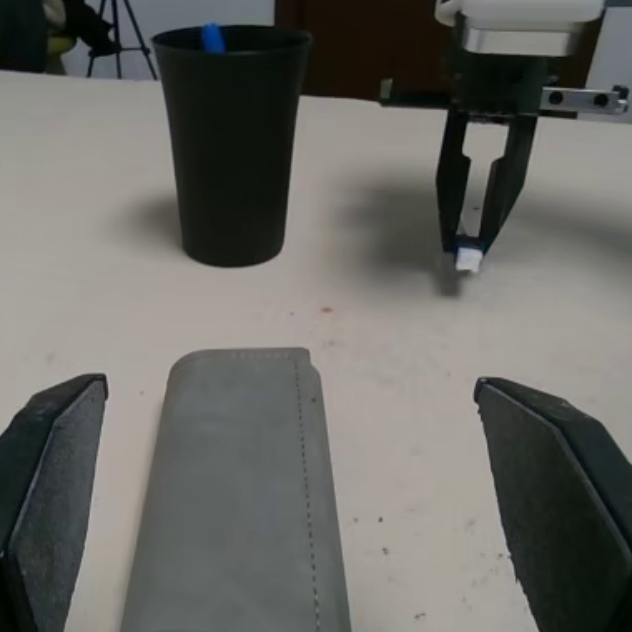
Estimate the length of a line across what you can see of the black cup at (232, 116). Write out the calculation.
True span ~ 13.1 cm
Edges: (232, 27), (232, 265)
Span in the image = 265 - 27 = 238 px
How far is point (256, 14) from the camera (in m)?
2.15
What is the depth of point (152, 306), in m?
0.33
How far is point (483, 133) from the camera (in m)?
0.55
